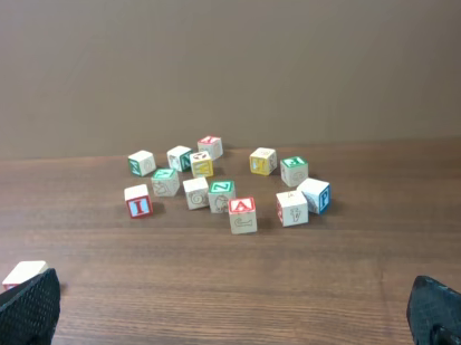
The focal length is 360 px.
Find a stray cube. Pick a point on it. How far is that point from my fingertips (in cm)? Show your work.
Where the fingertips would meet: at (233, 293), depth ≈ 9.5 cm
Stray cube: at (241, 205), depth ≈ 42.2 cm
Ahead = object depth - fingertip depth = 42.2 - 9.5 = 32.7 cm
Right of the fingertips ≈ 0.9 cm
Down from the fingertips ≈ 1.9 cm
Straight-line distance = √(ahead² + right² + down²) = √(32.7² + 0.9² + 1.9²) = 32.8 cm
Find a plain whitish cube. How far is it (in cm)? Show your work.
Position in the image: (197, 184)
Edges: (194, 178), (200, 207)
Size in the image = √((200 - 194)² + (207 - 178)²) = 30 px
Physical size ≈ 3.9 cm
Depth = focal length × physical size / size in the image = 360 × 3.9 / 30 = 46.8 cm
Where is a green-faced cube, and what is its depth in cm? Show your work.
Position in the image: (221, 192)
Edges: (221, 181), (221, 212)
Size in the image = 212 - 181 = 31 px
Physical size ≈ 4.0 cm
Depth = focal length × physical size / size in the image = 360 × 4.0 / 31 = 46.5 cm
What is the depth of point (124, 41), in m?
0.588
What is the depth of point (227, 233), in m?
0.427
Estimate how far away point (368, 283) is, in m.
0.333
